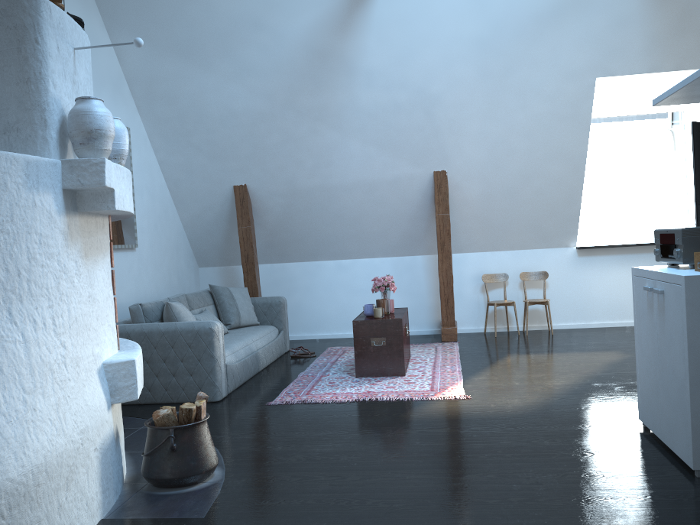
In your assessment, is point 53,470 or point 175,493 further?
point 175,493

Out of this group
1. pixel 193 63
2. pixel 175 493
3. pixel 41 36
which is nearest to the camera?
pixel 41 36

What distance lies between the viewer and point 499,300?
25.7ft

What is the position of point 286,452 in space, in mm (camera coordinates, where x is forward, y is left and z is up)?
(3828, 359, -1067)

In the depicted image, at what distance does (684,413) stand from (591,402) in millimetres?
1394

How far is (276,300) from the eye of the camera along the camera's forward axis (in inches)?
288

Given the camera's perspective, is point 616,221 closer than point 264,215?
No

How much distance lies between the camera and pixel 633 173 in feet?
76.0

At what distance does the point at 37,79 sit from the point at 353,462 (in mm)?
2381

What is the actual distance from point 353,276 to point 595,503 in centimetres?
554

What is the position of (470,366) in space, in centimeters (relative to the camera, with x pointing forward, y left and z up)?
(598, -107, -92)

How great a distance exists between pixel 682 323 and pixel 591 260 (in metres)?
4.93

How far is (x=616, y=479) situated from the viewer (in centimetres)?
309

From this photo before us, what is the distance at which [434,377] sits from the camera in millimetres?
5572

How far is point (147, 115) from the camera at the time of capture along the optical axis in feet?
23.1

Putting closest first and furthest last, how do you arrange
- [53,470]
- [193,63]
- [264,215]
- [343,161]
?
[53,470]
[193,63]
[343,161]
[264,215]

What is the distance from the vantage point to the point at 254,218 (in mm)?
7876

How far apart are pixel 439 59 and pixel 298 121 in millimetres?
1561

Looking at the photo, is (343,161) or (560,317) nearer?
(343,161)

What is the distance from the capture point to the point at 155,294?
7.19 metres

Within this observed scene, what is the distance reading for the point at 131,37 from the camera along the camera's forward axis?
6464 millimetres

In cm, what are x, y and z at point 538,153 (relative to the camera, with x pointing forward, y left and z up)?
(702, -196, 114)

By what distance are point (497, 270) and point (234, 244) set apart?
315 cm
